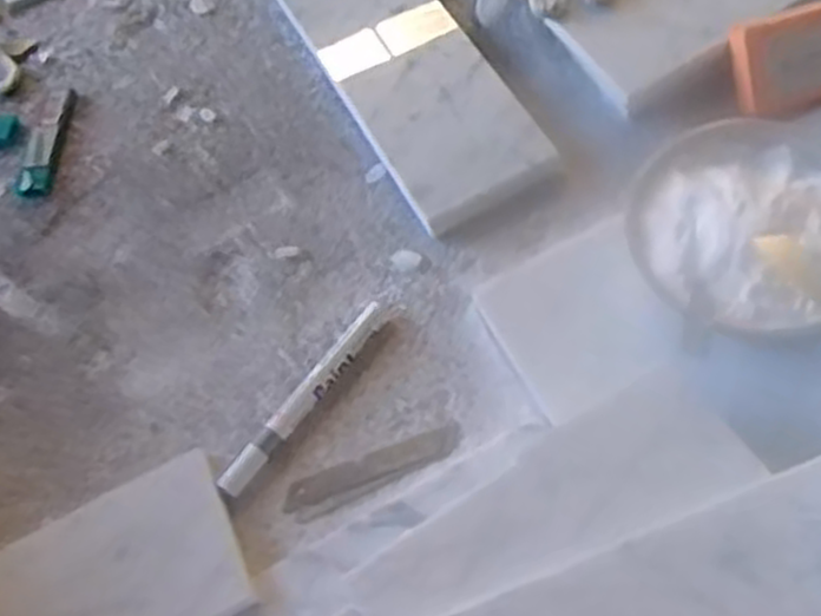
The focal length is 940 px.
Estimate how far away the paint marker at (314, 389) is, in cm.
56.7
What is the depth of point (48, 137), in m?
0.70
